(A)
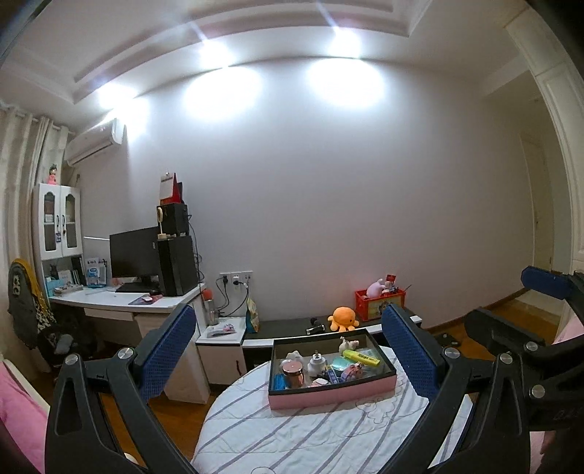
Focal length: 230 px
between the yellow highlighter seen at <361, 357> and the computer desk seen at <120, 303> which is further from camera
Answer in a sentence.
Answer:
The computer desk lies farther out.
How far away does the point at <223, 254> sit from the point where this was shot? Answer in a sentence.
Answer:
Its depth is about 1.56 meters.
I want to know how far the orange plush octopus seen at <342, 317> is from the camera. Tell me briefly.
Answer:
Roughly 1.29 meters from the viewpoint.
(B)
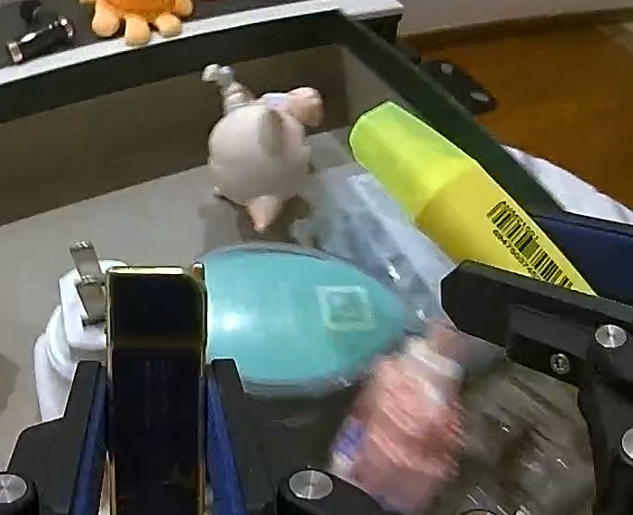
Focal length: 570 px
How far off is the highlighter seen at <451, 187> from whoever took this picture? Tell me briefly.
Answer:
Close to 0.13 meters.
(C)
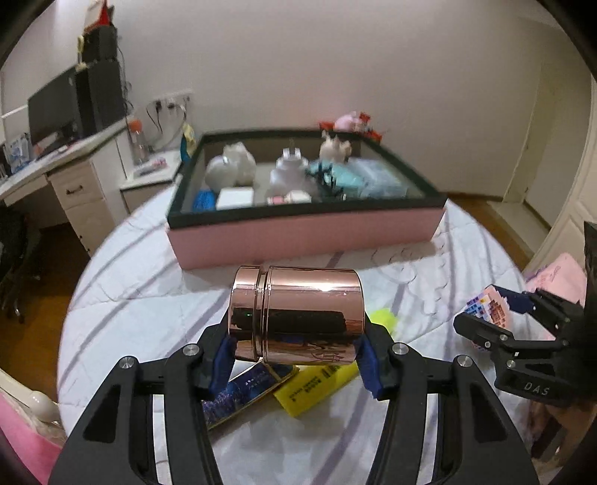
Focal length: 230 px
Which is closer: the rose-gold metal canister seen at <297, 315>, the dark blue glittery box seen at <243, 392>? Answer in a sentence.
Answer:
The rose-gold metal canister is in front.
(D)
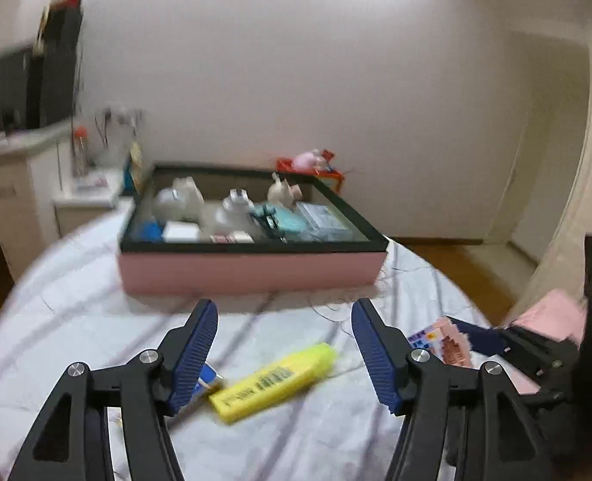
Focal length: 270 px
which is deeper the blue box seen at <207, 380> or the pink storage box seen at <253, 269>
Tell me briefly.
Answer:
The pink storage box, I'd say.
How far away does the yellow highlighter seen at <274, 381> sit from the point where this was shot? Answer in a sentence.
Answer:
It's about 0.16 meters away.
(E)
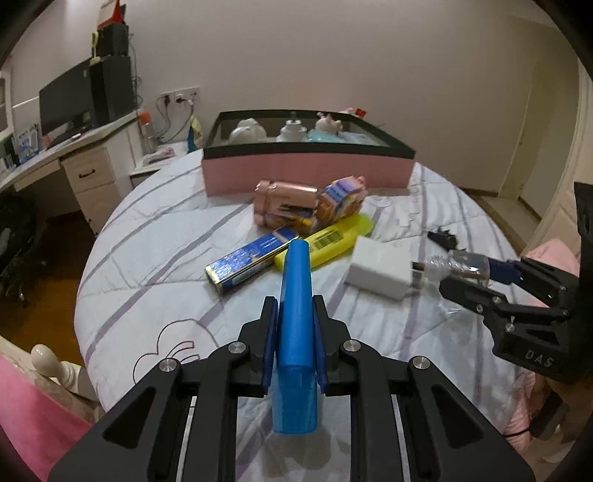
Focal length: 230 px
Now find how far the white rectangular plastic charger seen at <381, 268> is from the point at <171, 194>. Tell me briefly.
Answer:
Estimated: 0.24 meters.
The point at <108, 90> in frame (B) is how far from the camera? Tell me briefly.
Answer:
Somewhere near 0.22 meters.
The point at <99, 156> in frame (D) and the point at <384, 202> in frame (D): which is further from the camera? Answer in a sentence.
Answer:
The point at <384, 202> in frame (D) sits farther back.
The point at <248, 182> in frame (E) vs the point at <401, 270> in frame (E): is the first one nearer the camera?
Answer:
No
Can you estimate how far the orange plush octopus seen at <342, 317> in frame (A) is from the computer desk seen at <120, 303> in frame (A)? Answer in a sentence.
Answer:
My estimate is 1.39 meters.
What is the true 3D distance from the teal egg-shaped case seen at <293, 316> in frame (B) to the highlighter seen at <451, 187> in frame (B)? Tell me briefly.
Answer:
Close to 0.06 meters.
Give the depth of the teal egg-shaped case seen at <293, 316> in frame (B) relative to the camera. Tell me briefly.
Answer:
Roughly 0.17 meters from the viewpoint.
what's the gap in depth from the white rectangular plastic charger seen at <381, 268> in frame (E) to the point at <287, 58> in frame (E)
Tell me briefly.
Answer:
Around 0.84 meters, I think.
